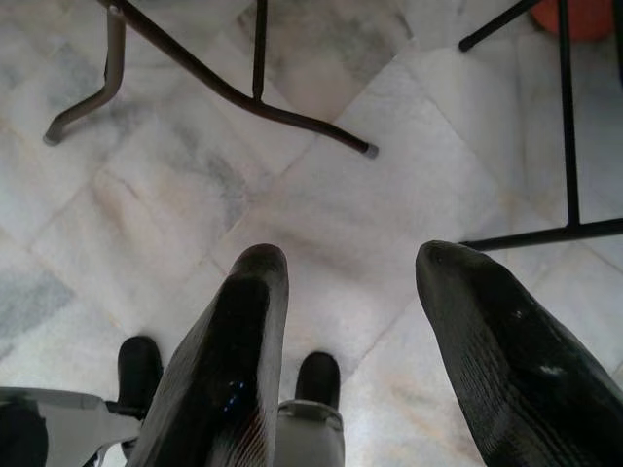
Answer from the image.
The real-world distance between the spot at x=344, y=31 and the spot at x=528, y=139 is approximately forty-two centimetres.
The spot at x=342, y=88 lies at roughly seventy-seven centimetres from the camera.
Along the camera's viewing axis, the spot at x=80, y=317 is sixty-nine centimetres out.
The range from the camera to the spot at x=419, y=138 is seventy-four centimetres.
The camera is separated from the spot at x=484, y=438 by seven centimetres.
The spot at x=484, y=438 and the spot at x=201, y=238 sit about sixty-eight centimetres from each other.
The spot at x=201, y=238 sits seventy-one centimetres from the camera.
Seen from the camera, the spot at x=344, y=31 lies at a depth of eighty centimetres.
